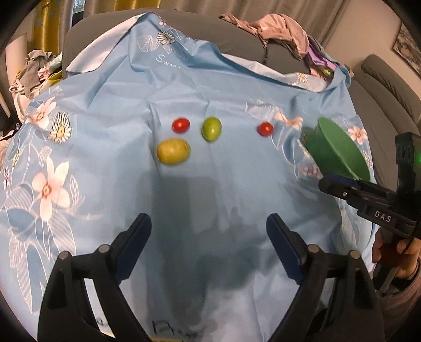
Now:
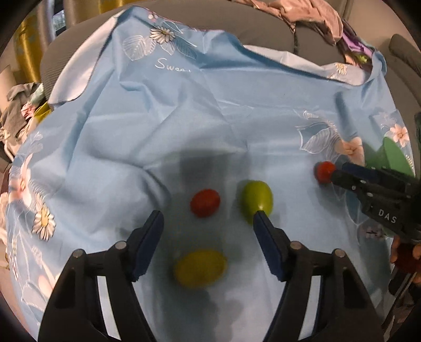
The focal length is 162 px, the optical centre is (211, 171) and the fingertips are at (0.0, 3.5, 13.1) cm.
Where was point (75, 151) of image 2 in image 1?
[96, 97]
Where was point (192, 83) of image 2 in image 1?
[181, 72]
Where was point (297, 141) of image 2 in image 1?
[243, 106]
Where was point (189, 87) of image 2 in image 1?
[178, 74]
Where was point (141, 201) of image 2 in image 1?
[140, 125]
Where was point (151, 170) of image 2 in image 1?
[149, 110]
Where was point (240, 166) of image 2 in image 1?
[204, 111]
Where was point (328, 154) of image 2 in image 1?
[269, 119]
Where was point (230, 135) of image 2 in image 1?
[200, 97]
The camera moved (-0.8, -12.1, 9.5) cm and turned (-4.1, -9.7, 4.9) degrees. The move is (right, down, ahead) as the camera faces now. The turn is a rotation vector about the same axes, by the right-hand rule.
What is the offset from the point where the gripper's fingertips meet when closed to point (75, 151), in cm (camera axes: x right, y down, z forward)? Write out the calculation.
In image 1: (96, 97)
Lens distortion: too large to triangulate
Estimated depth ≈ 16.1 cm
Right of the camera ≈ -18.4 cm
Down from the camera ≈ -2.8 cm
Offset = (right, down, depth) - fingertips = (-18.4, -2.8, 16.1) - (0.0, 3.5, 13.1) = (-18.4, -6.3, 3.0) cm
Would the fingertips close on that exact spot? no
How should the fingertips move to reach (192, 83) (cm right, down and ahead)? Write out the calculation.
In image 1: (181, 72)
Lens distortion: too large to triangulate
Estimated depth ≈ 25.4 cm
Right of the camera ≈ -3.3 cm
Down from the camera ≈ -15.7 cm
Offset = (right, down, depth) - fingertips = (-3.3, -15.7, 25.4) - (0.0, 3.5, 13.1) = (-3.3, -19.2, 12.3) cm
Would the fingertips close on that exact spot? no
